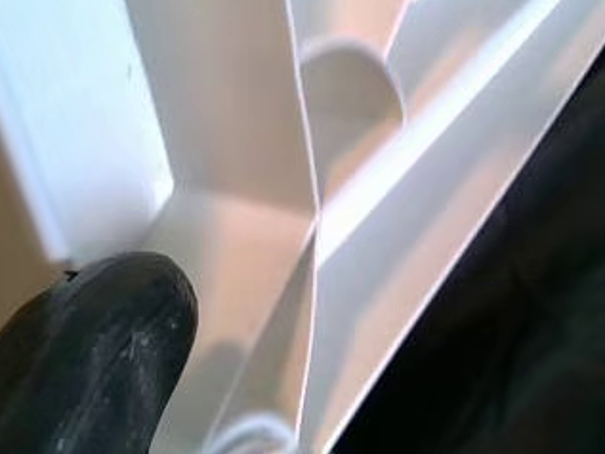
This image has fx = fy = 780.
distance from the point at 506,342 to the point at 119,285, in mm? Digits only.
144
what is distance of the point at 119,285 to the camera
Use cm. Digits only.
8.5
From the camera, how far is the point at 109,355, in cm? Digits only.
7.7
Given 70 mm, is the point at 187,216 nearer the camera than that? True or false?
false
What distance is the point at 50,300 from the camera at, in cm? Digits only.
8.1
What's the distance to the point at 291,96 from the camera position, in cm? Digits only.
12.5
